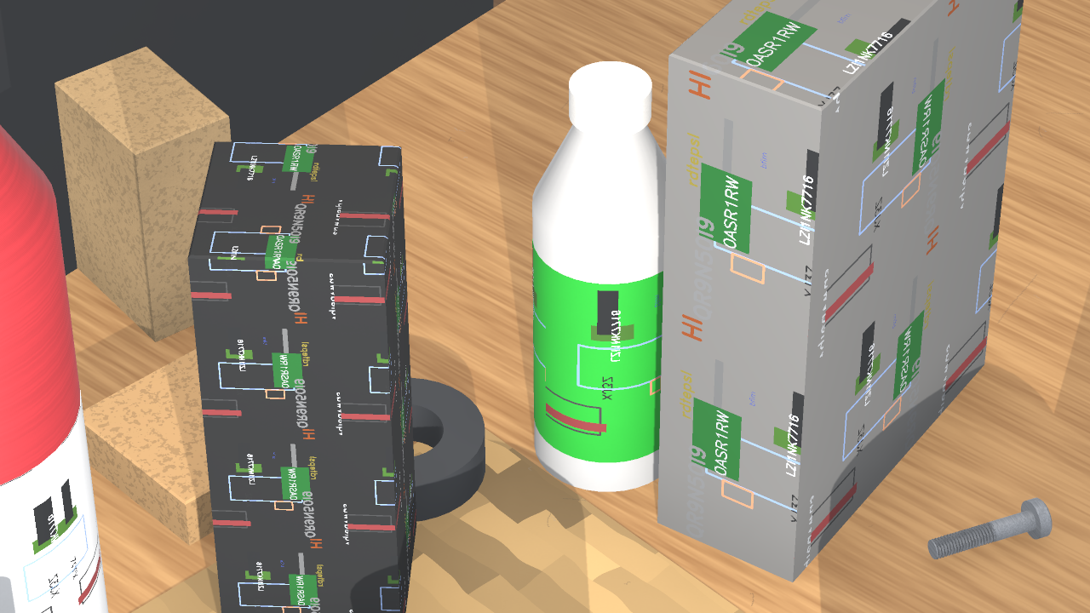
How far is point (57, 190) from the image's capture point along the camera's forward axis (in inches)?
66.00

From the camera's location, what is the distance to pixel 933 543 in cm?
117.2

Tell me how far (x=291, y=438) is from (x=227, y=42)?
0.685m

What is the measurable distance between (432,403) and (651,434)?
8.8cm

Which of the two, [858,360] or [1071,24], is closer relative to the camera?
[858,360]

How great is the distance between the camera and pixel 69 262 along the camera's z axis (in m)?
1.709

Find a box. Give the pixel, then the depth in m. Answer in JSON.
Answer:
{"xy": [306, 376], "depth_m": 1.066}

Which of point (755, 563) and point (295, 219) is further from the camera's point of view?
point (755, 563)

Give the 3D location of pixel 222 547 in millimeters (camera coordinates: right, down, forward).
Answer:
(-115, 86, 1118)

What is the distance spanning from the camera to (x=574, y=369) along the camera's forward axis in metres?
1.178

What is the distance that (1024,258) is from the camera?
1327 millimetres

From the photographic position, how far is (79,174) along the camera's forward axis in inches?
50.41

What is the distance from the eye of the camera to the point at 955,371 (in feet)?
4.080

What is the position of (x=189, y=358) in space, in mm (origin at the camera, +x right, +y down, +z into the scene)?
(-141, 20, 1242)

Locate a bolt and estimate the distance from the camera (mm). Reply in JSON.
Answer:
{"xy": [996, 530], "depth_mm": 1179}

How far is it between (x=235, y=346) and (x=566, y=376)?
6.60 inches

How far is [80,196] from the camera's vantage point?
4.229 feet

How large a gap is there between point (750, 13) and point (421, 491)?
0.234m

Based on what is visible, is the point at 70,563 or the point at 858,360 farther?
the point at 858,360
